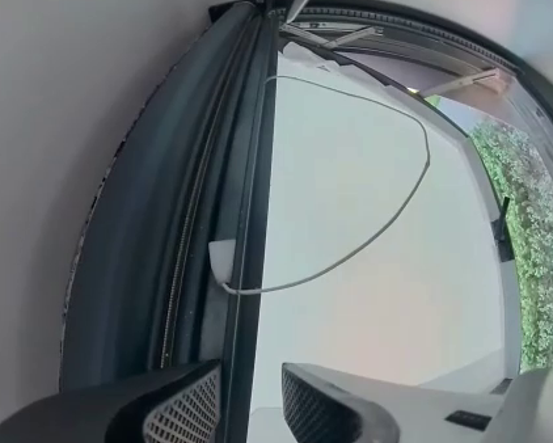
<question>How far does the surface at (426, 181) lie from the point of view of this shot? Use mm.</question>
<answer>It's about 395 millimetres away.</answer>
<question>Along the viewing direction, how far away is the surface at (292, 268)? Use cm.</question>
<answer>The camera is 23.2 centimetres from the surface at (292, 268).</answer>
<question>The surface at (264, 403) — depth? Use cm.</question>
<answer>15.4 centimetres from the camera.</answer>
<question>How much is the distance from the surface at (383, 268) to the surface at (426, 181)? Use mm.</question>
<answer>Best guess: 269 millimetres.</answer>
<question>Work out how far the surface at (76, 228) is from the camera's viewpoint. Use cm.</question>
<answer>Looks like 13.5 centimetres.</answer>
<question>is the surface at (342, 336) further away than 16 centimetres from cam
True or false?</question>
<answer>true</answer>
